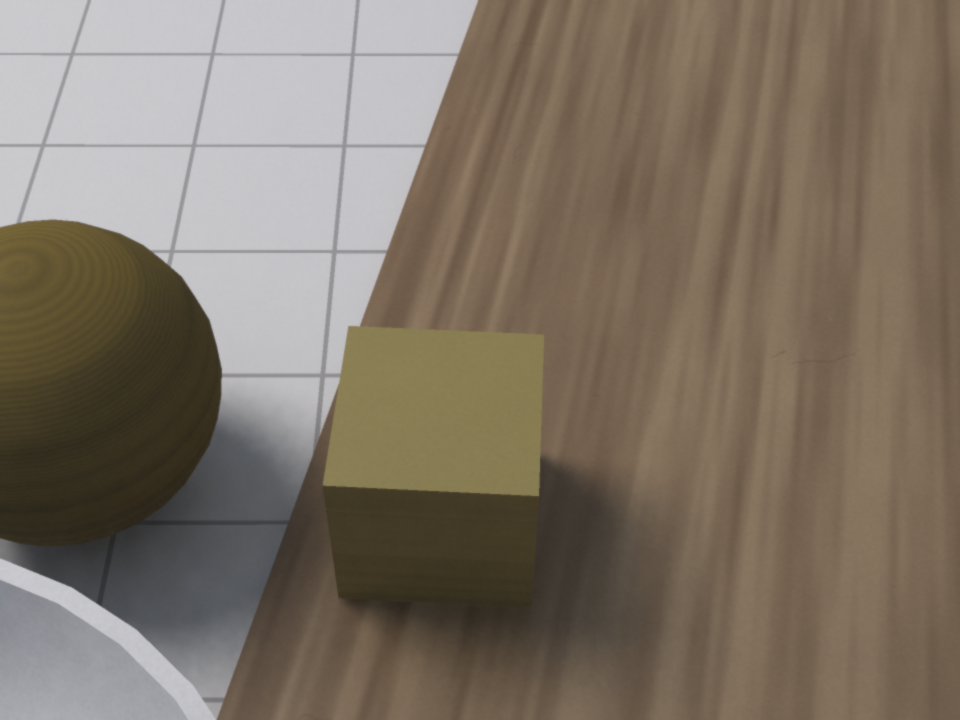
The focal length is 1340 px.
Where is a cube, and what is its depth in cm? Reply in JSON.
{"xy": [436, 466], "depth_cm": 21.5}
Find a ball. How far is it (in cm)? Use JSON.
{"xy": [96, 382], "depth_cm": 21.1}
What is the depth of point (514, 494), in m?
0.21
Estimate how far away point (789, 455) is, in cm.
25.9
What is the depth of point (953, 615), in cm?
23.6
